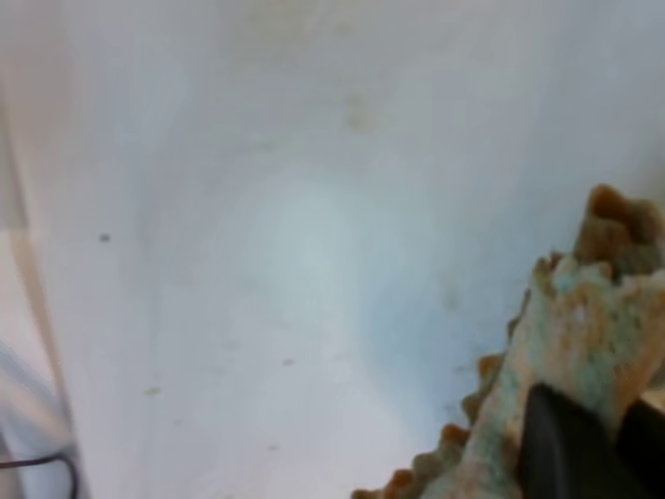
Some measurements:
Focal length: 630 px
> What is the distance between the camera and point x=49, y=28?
29.7 cm
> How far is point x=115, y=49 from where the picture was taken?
26.7 cm
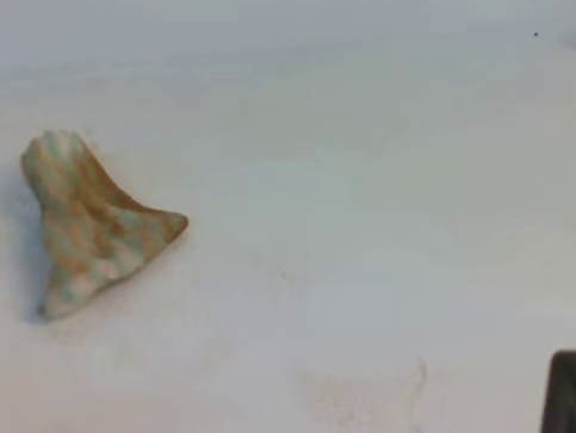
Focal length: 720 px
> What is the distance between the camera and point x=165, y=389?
31.1 cm
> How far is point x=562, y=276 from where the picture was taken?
35.6 cm
